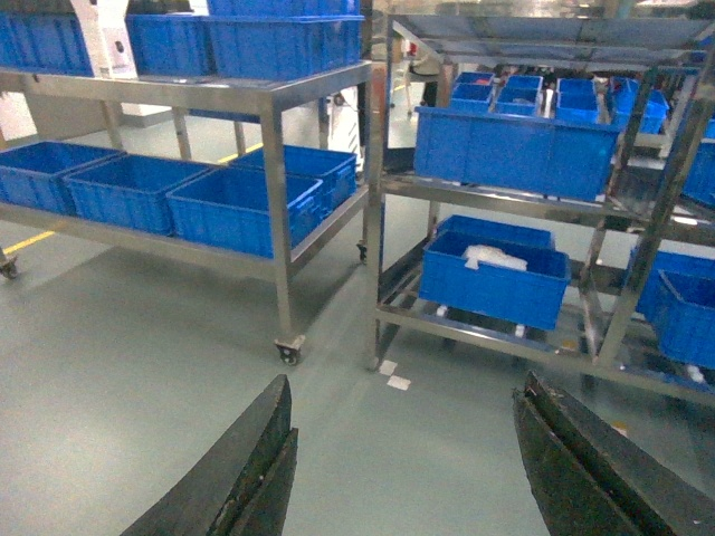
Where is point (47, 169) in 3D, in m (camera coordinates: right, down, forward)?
(-1.408, -0.492, 1.965)

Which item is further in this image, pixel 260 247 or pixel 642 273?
pixel 260 247

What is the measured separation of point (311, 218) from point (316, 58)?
49.7 centimetres

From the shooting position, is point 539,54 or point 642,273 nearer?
point 642,273

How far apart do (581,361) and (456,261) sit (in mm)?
432

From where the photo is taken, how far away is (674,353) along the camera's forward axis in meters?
1.213

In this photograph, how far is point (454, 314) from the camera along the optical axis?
146.4 centimetres

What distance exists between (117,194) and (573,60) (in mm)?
1506

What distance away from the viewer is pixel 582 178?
3.431 ft

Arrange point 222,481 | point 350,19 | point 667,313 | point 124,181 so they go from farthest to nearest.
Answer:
point 124,181, point 350,19, point 667,313, point 222,481

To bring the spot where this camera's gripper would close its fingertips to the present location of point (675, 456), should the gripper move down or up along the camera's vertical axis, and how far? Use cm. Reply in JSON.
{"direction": "down", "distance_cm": 47.4}

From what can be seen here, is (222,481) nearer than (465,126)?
Yes

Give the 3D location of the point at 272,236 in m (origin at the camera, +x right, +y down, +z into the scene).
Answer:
(-0.280, -0.129, 1.311)

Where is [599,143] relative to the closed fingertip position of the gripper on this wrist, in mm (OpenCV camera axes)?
(507, -331, 908)

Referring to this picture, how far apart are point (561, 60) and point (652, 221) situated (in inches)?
25.87

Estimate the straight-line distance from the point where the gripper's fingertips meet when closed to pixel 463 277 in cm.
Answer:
128.0

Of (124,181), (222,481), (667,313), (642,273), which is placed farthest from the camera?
(124,181)

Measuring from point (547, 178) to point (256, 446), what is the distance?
1.127m

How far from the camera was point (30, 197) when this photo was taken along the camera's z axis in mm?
1701

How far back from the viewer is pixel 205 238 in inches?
58.04

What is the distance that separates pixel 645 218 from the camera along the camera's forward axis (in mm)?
976

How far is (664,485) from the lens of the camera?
0.067 meters

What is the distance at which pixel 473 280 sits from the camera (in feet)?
4.407

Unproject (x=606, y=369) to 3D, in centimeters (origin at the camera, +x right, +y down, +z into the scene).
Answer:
(62.1, 23.2, 118.2)

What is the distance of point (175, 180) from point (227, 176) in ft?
0.840

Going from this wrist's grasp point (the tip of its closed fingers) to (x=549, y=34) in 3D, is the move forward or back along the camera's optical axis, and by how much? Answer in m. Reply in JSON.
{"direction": "forward", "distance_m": 0.936}

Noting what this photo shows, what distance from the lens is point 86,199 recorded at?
1.586m
